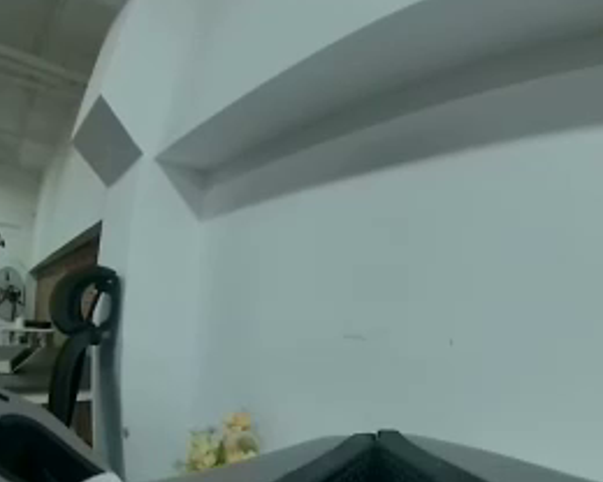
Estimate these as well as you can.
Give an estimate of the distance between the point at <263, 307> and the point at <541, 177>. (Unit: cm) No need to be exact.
roughly 59 centimeters
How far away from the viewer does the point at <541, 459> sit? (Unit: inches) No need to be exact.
roughly 13 inches
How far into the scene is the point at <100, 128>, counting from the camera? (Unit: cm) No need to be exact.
roughly 98 centimeters
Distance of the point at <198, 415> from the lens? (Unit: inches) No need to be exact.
roughly 35 inches
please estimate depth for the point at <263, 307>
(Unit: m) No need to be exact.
roughly 0.75 meters
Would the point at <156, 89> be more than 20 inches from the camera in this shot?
yes
